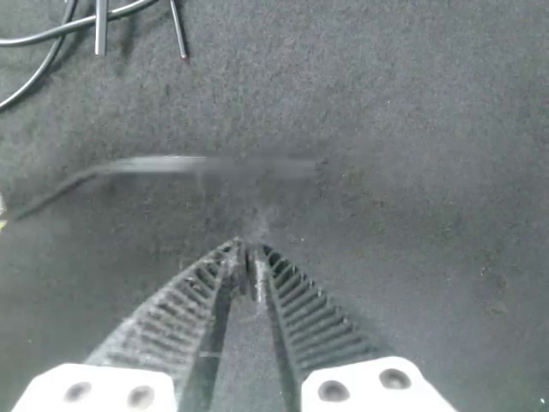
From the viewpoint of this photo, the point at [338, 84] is 0.194 m away.
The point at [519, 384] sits 0.204 m from the camera.
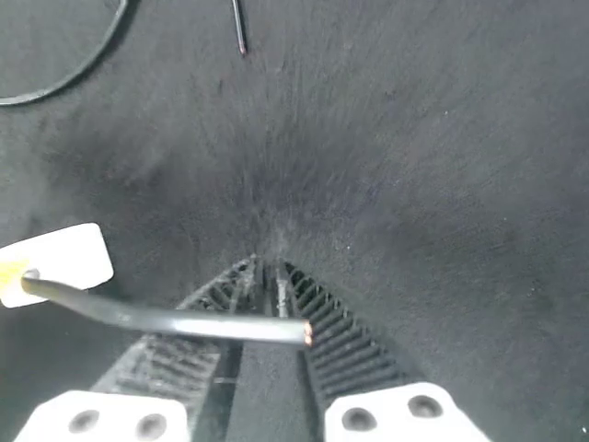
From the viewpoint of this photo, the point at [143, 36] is 0.203 m away.
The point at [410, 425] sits 0.073 m from the camera.
